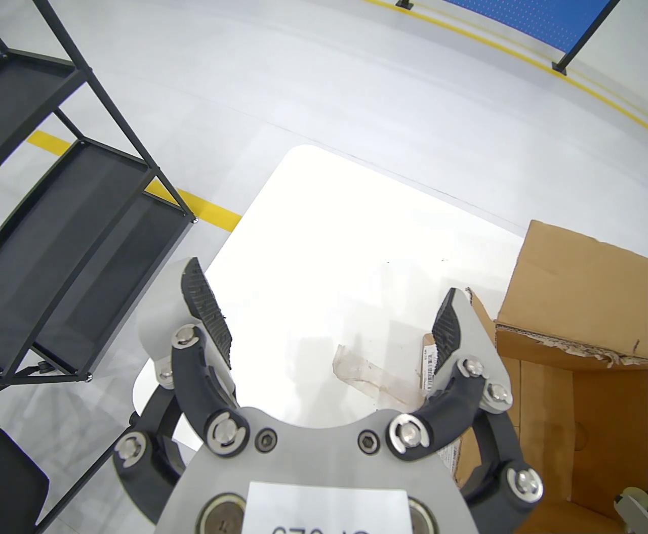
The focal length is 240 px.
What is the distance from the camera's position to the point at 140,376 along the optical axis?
14.06 inches

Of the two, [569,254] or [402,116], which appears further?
[402,116]

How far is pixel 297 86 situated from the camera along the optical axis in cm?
143.7

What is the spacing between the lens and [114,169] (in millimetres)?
809

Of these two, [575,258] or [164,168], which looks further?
[164,168]

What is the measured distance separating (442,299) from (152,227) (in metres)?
1.158

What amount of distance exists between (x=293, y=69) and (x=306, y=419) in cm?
189.1

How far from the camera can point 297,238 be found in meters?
0.458

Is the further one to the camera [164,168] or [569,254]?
[164,168]

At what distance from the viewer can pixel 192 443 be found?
1.067 feet

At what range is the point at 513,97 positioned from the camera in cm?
156.4

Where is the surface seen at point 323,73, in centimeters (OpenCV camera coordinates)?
(6.3, -127.3, 149.2)

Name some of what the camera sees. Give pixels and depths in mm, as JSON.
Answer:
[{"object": "black shelf cart", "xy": [86, 243], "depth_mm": 714}]

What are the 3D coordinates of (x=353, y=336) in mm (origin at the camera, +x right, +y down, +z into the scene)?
(67, 108, 407)

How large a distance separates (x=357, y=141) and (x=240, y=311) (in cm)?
127.2

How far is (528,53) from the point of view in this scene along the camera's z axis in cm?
179.1

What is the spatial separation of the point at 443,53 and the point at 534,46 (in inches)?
38.96

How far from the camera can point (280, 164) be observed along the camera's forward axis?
507 millimetres
